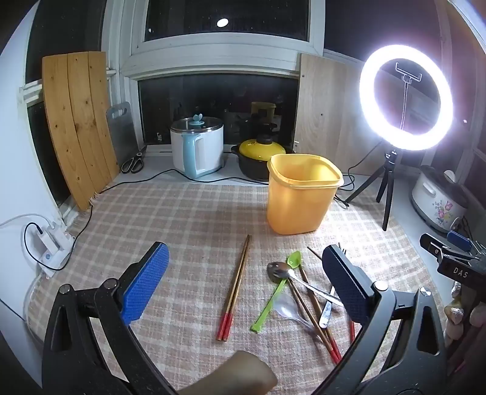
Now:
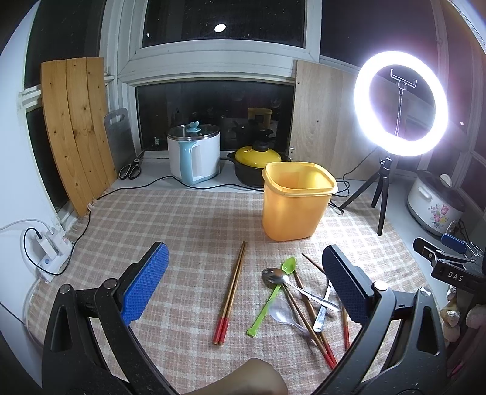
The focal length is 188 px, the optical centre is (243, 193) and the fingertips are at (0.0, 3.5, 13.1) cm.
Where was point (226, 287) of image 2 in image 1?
[230, 282]
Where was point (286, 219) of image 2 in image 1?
[291, 212]
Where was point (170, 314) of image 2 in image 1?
[172, 310]
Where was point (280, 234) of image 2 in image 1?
[285, 227]
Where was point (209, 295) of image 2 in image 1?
[212, 290]
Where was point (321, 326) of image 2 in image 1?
[326, 322]
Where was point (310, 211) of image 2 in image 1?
[316, 204]
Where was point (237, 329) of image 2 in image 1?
[241, 325]
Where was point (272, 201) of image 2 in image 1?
[277, 194]
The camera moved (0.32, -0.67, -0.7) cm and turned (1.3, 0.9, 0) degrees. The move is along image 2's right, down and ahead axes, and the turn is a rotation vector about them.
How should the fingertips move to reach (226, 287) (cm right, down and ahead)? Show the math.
Same point in image 1: (230, 282)
Lens distortion: small
Without the rotation = (230, 282) rotated by (-1.3, -0.9, 0) degrees = (227, 287)
Shift in x = 227 - 226 = 1 px, too small to triangulate
Depth ≈ 30.0 cm
Right of the camera ≈ -3.0 cm
Down from the camera ≈ 16.6 cm
Offset = (right, down, depth) - fingertips = (-3.0, 16.6, 30.0) - (0.0, 3.5, 13.1) = (-3.0, 13.1, 16.9) cm
If I closed now, would that point be between the fingertips? no
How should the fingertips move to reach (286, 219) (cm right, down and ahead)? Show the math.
Same point in image 1: (291, 212)
Lens distortion: small
Without the rotation = (291, 212) rotated by (-1.3, -0.9, 0) degrees = (288, 216)
Shift in y = 216 - 219 = -3 px, too small to triangulate
Depth ≈ 35.5 cm
Right of the camera ≈ 8.4 cm
Down from the camera ≈ 5.1 cm
Offset = (right, down, depth) - fingertips = (8.4, 5.1, 35.5) - (0.0, 3.5, 13.1) = (8.4, 1.6, 22.4) cm
If I closed now, would that point be between the fingertips? no
